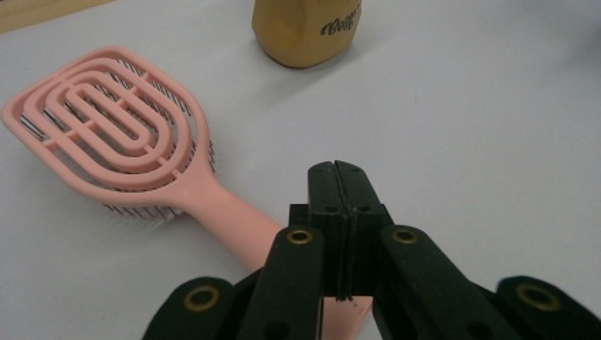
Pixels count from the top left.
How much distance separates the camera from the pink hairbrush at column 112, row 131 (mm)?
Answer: about 155 mm
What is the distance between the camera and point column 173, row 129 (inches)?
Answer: about 7.2 in
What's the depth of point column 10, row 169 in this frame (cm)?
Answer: about 17.5 cm
